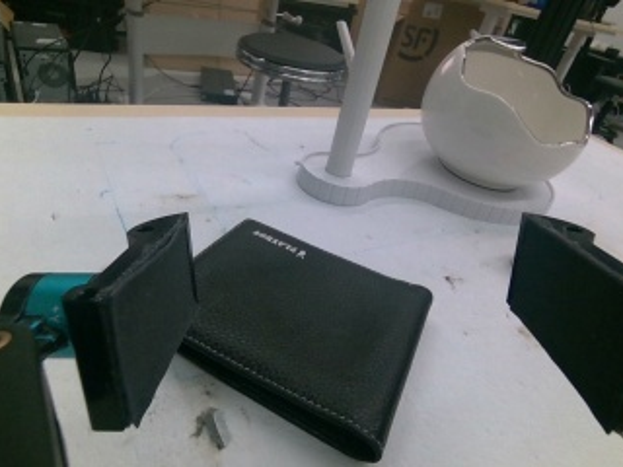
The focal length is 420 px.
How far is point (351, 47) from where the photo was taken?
298mm

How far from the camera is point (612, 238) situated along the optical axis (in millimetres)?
360

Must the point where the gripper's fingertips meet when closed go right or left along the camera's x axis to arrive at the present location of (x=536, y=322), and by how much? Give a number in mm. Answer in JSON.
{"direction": "right", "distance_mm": 40}

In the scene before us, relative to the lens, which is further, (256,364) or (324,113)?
(324,113)

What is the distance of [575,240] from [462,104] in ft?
0.84

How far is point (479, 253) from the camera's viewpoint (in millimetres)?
293

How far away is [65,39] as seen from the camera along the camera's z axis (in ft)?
4.50

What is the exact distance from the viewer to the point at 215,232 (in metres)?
0.25

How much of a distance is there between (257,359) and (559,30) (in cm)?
146.0

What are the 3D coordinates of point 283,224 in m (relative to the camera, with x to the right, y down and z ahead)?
(-0.018, -0.006, 0.270)

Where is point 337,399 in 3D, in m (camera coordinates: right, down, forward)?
(0.010, 0.063, 0.159)

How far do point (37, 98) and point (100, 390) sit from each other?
1.59 metres

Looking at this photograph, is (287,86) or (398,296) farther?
(287,86)

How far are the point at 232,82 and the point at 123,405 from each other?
2292 millimetres

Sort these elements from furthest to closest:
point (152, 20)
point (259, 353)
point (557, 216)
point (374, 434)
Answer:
point (152, 20)
point (557, 216)
point (259, 353)
point (374, 434)

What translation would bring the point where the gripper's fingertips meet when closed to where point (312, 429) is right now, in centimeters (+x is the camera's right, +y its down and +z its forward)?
(-1.0, 6.7, 4.6)

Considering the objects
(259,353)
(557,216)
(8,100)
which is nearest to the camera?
(259,353)

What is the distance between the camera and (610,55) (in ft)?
10.70

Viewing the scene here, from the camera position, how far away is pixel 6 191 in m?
0.24

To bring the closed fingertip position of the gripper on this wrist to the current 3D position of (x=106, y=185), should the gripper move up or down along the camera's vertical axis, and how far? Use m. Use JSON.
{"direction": "up", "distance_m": 0.037}

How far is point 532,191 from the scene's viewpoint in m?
0.37

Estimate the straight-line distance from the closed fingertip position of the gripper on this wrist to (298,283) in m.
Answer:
0.10

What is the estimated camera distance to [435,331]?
222 mm

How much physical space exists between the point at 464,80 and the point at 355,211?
5.00 inches

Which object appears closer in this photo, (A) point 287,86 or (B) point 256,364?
(B) point 256,364

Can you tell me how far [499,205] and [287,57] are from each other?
913 millimetres

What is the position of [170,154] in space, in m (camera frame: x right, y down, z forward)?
(-0.104, -0.058, 0.314)
